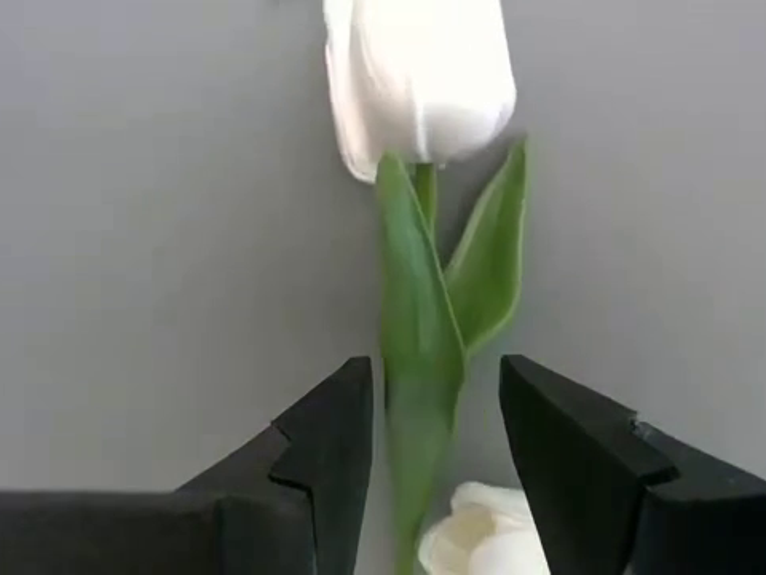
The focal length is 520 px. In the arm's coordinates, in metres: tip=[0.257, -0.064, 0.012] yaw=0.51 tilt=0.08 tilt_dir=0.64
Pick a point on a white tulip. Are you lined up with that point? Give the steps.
White tulip: pixel (418, 80)
Going straight down, the gripper lands at: (433, 383)
Offset right in the image ~ -0.004 m
Offset up in the image ~ 0.059 m
Image right, in the arm's axes = (cos(yaw), sin(yaw)) = (cos(0.51), sin(0.51)) = (0.873, 0.488)
Image up, in the arm's axes = (-sin(yaw), cos(yaw)) = (-0.488, 0.873)
Move = offset right * image right + offset up * image up = -0.004 * (0.873, 0.488) + 0.059 * (-0.488, 0.873) = (-0.032, 0.050) m
Goal = tip + move = (0.257, -0.064) + (-0.032, 0.050) = (0.225, -0.014) m
Distance to move = sqrt((-0.032)**2 + 0.050**2) = 0.059 m
Lined up (within 0.02 m)? 0.059 >= 0.02, so no
